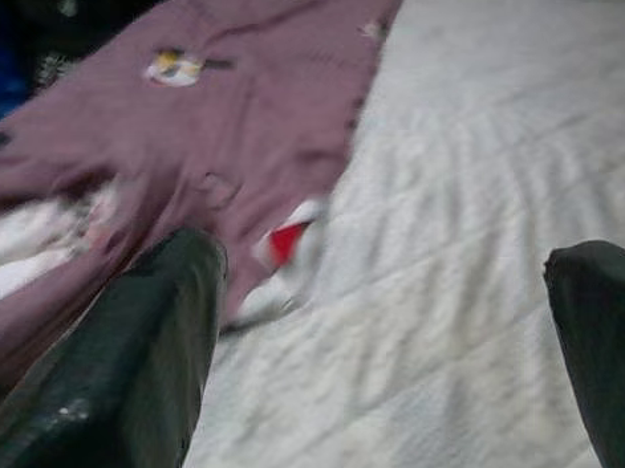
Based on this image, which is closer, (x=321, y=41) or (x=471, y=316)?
(x=471, y=316)

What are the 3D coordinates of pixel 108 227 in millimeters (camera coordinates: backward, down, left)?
(-341, -4, 126)

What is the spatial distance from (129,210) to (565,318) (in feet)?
0.983

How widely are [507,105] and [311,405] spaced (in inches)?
21.86

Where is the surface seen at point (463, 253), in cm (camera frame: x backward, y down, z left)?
(-47.6, 1.8, -13.6)

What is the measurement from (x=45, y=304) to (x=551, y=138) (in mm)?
588

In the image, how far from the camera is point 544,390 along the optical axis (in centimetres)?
35.9

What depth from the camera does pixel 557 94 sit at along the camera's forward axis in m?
0.772

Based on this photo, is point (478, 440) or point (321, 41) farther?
point (321, 41)

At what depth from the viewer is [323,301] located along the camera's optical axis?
0.425m

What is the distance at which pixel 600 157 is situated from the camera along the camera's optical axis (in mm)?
623

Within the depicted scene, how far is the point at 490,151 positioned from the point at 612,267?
0.582m

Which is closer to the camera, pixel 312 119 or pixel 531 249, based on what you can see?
pixel 531 249

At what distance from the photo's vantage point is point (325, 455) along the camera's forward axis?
0.321m

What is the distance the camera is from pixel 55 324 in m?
0.318

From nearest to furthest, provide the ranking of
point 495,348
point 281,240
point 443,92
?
point 495,348 < point 281,240 < point 443,92

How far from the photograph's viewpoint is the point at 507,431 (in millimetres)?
334

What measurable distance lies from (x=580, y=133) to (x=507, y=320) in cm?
38.1

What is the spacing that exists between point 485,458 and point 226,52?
0.686 m

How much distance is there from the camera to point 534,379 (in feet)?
1.200

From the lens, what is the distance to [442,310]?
418 mm

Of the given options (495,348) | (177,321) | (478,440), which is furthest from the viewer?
(495,348)

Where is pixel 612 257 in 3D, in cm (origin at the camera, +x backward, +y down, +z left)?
(-8.4, 0.4, -4.8)
